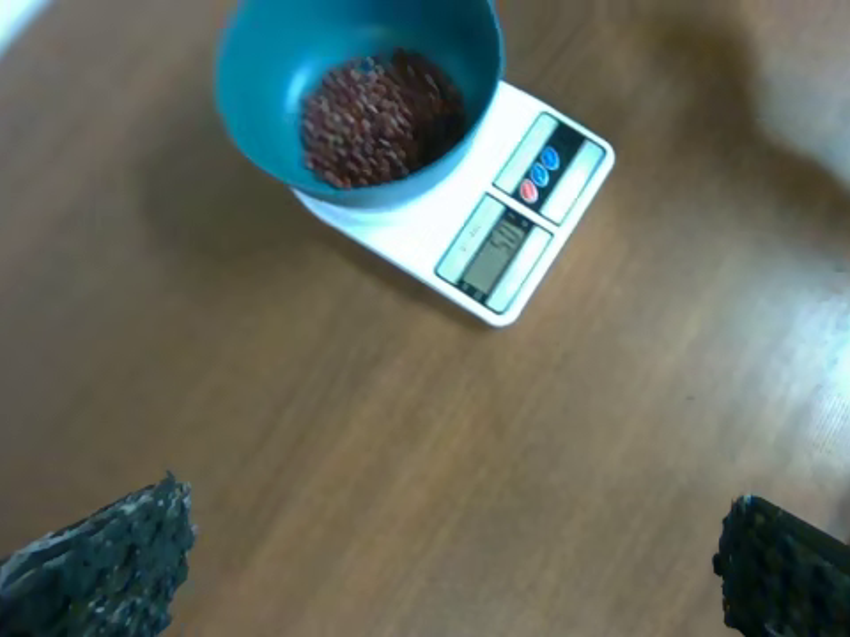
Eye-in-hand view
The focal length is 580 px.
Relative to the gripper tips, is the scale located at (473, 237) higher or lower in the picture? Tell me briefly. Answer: In the picture, the scale located at (473, 237) appears higher than the gripper tips.
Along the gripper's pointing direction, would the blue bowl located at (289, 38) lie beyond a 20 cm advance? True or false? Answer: True.
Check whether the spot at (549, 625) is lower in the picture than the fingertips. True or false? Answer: True.
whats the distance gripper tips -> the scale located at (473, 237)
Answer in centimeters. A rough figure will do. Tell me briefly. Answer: Estimated at 31 cm.
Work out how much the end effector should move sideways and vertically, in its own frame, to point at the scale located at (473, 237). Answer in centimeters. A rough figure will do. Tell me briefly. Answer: Move 1 cm right and 5 cm down.
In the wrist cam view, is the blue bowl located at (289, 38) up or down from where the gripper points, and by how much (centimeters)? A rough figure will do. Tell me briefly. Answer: Roughly 7 cm up.
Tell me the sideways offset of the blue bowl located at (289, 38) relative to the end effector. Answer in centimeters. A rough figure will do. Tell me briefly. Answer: Should be 12 cm left.
